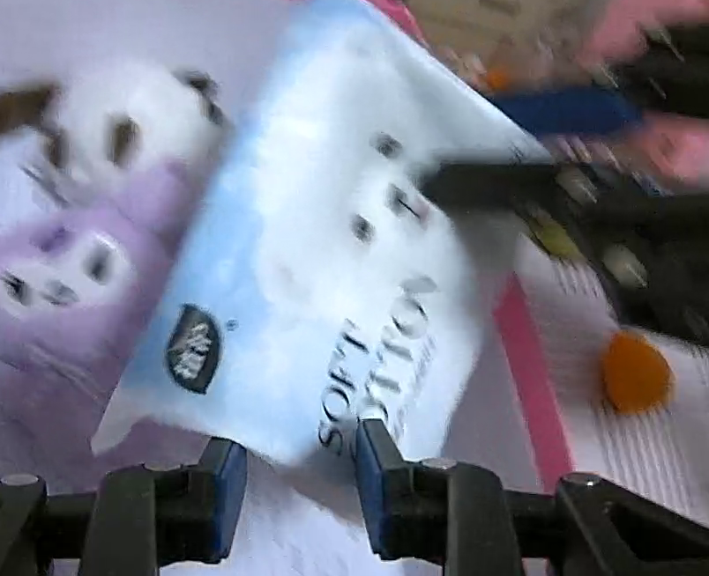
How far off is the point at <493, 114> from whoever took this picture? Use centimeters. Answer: 18.3 cm
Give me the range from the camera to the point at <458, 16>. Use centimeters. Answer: 124.4 cm
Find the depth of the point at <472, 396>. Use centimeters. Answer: 23.1 cm
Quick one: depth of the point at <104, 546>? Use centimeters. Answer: 7.6 cm
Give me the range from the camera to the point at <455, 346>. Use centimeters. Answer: 19.2 cm
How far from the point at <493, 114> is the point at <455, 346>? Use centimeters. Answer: 6.9 cm
